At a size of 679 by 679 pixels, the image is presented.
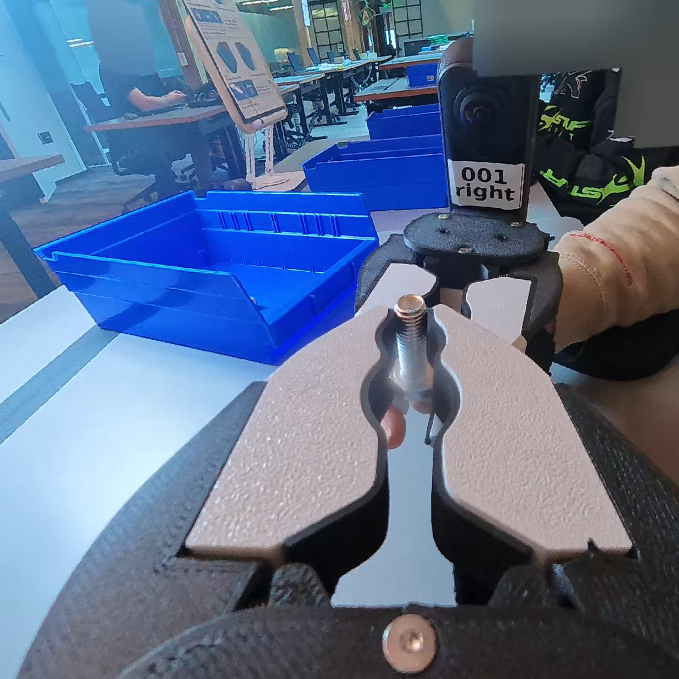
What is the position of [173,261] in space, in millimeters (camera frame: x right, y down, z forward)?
(-214, -105, 644)

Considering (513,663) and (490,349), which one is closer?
(513,663)

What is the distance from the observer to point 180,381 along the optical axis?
0.444 m

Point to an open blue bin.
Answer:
(205, 270)

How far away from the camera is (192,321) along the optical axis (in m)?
0.454

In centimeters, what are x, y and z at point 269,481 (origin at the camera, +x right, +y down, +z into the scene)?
(-1.1, 2.4, 7.6)

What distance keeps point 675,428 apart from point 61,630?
0.336 metres

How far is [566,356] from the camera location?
0.334 m

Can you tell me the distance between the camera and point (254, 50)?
1.211 metres

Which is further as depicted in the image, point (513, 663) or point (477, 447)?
point (477, 447)

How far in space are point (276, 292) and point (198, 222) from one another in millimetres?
189

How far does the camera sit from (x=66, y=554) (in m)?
0.305

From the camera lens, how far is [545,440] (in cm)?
7.6

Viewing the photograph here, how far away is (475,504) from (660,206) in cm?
37.0

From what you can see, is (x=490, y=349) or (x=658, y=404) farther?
(x=658, y=404)

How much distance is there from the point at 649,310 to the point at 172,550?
36.5cm

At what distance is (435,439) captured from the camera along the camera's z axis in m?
0.221

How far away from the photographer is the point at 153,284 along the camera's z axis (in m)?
0.440

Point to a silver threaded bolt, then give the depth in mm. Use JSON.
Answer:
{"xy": [409, 347], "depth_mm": 133}

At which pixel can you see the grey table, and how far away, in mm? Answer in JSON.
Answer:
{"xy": [28, 442], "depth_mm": 414}
